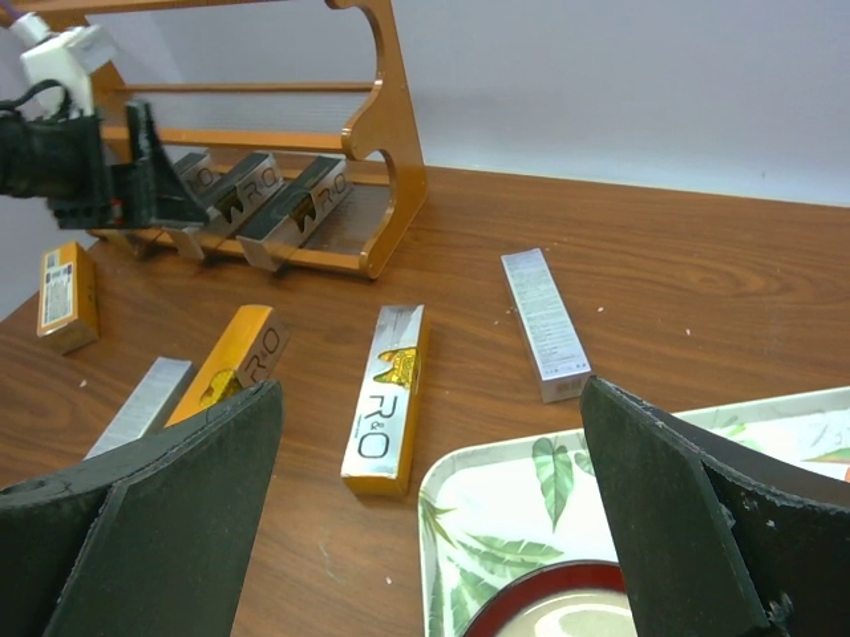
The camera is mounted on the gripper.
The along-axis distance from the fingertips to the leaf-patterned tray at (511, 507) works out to 7 cm.
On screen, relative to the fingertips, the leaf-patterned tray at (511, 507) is lower.
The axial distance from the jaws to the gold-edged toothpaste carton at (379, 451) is 11 cm.
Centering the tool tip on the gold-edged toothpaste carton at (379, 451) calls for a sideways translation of 4 cm to the left.
